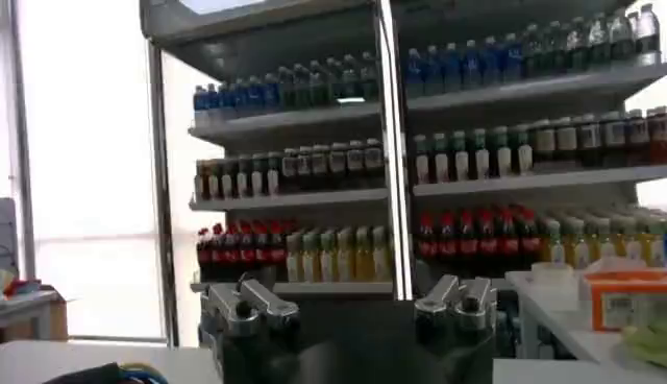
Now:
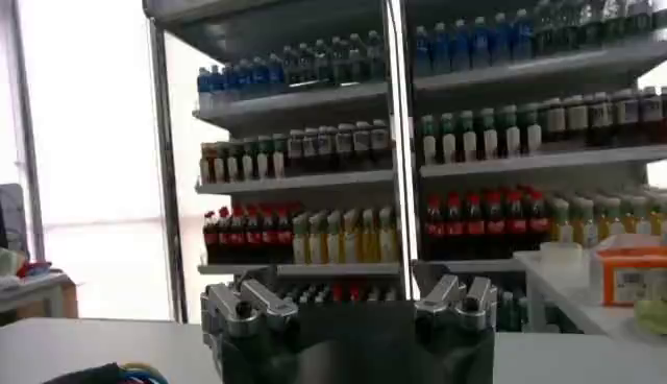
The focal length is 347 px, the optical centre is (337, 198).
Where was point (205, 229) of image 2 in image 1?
[199, 245]
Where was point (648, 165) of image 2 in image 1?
[638, 185]
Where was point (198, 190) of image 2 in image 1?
[192, 207]
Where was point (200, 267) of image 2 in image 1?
[193, 285]
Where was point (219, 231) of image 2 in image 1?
[212, 248]
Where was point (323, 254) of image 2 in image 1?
[317, 272]
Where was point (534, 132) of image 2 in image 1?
[524, 152]
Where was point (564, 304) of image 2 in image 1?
[554, 327]
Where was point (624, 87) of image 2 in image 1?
[611, 109]
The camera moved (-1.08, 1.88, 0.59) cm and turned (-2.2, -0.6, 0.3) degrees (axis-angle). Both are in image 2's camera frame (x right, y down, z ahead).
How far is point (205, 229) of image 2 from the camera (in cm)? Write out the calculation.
Match in image 1: (199, 245)
Lens distortion: small
With the camera's turn undone = (199, 245) rotated by (2.2, 0.6, -0.3) degrees = (204, 232)
Disparity in y = 232 − 229 = 3 px, too small to triangulate
Estimated depth ≈ 154.0 cm
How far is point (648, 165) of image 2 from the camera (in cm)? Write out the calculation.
Match in image 1: (638, 185)
Lens distortion: small
With the camera's turn undone = (638, 185) rotated by (2.2, 0.6, -0.3) degrees = (645, 170)
Disparity in y = 170 − 165 = 5 px, too small to triangulate
Estimated depth ≈ 140.7 cm
